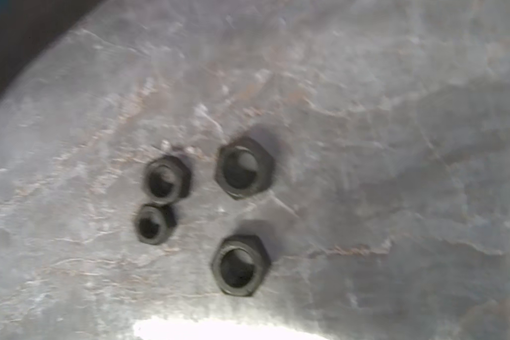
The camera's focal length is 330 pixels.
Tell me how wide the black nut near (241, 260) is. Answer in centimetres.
2.5
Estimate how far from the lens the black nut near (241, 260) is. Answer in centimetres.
15.3
